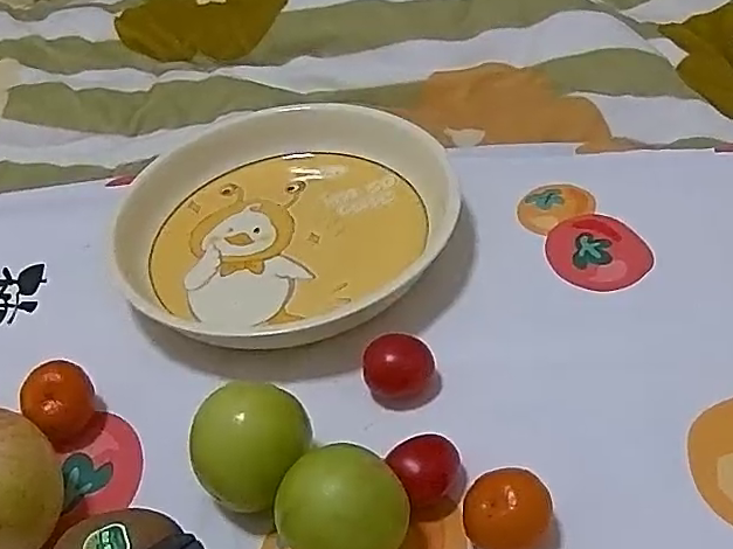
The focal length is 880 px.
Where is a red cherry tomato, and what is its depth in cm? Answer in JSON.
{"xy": [400, 363], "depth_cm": 39.9}
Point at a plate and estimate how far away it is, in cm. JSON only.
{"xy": [283, 227], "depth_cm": 49.2}
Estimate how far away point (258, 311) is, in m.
0.445
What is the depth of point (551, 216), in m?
0.500
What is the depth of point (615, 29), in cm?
92.3
